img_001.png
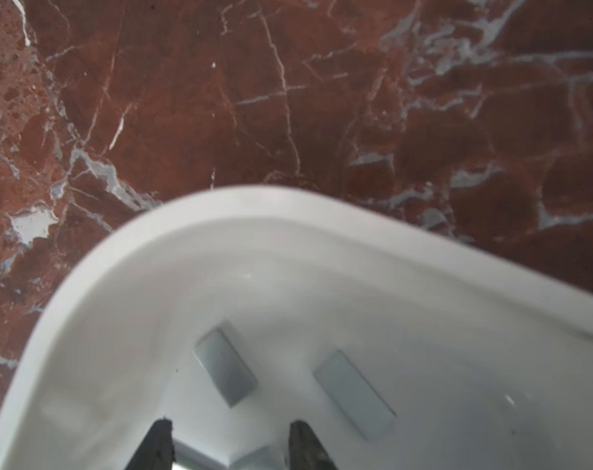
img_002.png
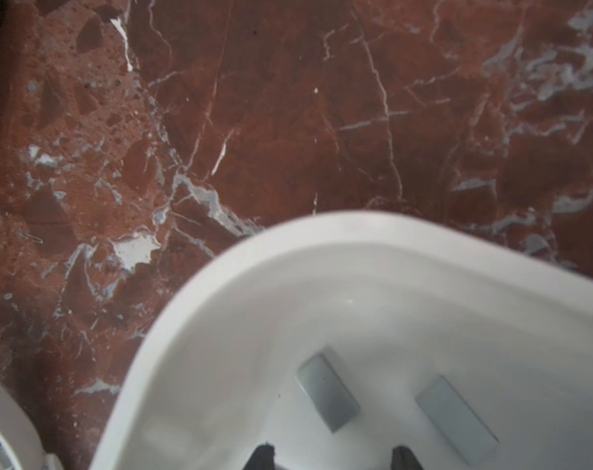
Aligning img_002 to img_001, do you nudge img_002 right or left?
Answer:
left
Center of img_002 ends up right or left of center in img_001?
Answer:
left
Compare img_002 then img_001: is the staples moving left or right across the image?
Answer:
left
